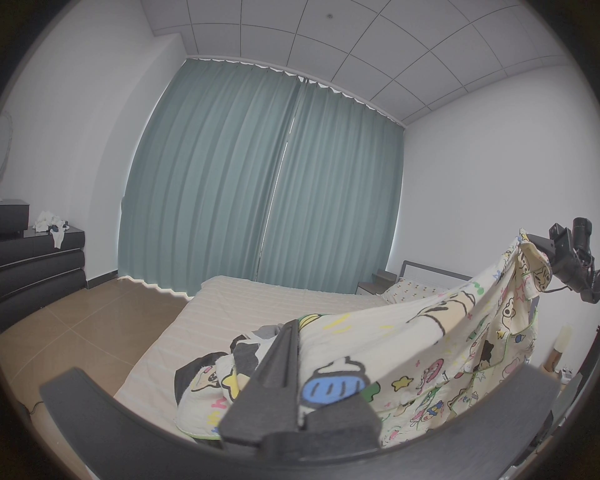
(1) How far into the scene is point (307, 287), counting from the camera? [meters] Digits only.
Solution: 1.78
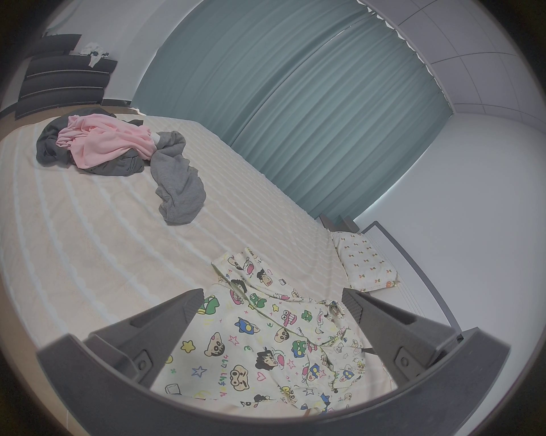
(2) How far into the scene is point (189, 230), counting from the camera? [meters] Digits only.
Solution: 0.36
